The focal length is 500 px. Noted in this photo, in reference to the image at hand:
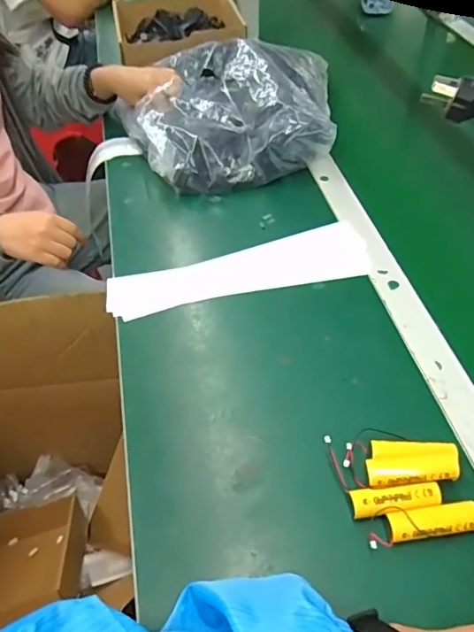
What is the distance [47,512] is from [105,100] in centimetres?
80.6

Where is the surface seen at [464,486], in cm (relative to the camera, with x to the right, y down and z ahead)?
(19.1, 14.3, 42.1)

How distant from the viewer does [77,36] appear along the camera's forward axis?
1.433 metres

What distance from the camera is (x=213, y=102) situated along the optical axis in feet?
2.429

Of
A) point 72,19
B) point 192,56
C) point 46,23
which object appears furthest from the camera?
point 46,23

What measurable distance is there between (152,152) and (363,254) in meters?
0.323

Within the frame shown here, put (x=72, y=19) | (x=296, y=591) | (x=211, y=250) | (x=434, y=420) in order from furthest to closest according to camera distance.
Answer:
1. (x=72, y=19)
2. (x=211, y=250)
3. (x=434, y=420)
4. (x=296, y=591)

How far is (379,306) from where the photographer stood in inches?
21.95

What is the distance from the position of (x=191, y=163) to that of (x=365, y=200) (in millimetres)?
247

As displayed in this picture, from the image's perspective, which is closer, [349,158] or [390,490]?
[390,490]

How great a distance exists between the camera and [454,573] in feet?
1.276

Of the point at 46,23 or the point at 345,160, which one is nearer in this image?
the point at 345,160

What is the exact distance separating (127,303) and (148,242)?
0.151 metres

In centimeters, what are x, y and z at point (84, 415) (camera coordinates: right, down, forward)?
(-36.0, 23.5, 118.3)

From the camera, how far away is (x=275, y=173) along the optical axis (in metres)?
0.708

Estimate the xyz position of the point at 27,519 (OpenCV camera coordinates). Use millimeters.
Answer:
(-427, 415, 1025)

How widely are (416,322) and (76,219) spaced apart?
63.9 centimetres

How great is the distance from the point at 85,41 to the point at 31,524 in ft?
4.164

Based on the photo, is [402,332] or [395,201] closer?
[402,332]

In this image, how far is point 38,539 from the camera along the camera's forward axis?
1.003 metres

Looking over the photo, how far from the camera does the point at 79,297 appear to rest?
73.6 cm

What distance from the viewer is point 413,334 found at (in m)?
0.533

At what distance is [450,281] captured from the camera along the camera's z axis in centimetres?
61.5
